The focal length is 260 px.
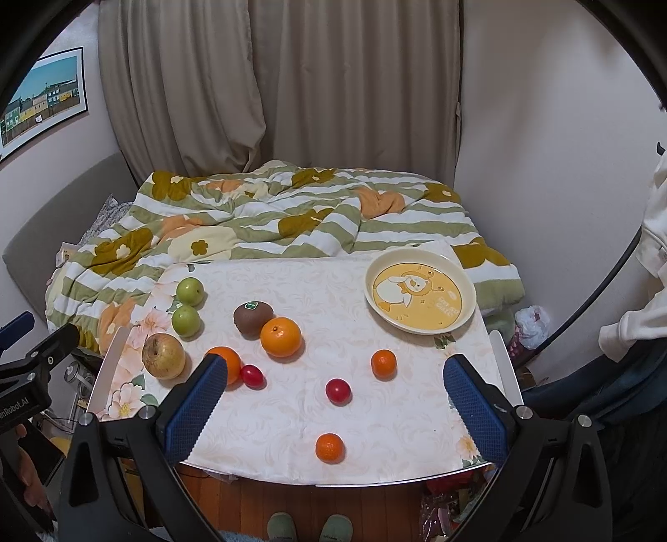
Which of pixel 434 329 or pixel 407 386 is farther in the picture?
pixel 434 329

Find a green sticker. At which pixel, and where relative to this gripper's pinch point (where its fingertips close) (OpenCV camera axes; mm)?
[251,306], offset (-129, -4, 248)

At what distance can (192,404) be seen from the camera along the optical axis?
0.074m

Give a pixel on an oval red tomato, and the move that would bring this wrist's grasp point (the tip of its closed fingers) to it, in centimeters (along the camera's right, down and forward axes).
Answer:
[252,375], offset (-11.1, 8.5, 18.8)

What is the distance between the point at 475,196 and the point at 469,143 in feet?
0.986

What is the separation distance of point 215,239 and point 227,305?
0.523m

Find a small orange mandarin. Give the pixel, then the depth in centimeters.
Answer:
(329, 447), 24.4 centimeters

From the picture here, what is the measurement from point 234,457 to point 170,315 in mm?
297

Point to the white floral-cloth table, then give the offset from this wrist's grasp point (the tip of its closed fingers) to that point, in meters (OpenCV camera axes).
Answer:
[375,417], offset (0.052, 0.133, 0.165)

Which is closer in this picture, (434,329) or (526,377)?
(434,329)

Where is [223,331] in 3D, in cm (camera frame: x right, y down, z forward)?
(-18.5, 7.7, 39.4)

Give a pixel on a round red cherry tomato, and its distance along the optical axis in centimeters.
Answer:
(338, 391), 30.1 centimeters

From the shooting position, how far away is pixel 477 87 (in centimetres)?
82.2

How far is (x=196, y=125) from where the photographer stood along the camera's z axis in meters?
1.090

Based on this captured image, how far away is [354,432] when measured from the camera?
0.281 m

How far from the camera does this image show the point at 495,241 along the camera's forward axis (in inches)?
39.07

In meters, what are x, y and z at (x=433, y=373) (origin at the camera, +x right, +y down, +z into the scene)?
(0.142, 0.128, 0.334)

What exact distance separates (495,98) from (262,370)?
1.309 metres

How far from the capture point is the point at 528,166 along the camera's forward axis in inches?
26.42

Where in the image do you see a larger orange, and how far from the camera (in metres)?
[280,337], 0.336 metres

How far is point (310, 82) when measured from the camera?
1.078m

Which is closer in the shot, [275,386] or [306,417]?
[306,417]

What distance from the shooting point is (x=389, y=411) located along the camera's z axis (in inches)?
11.78
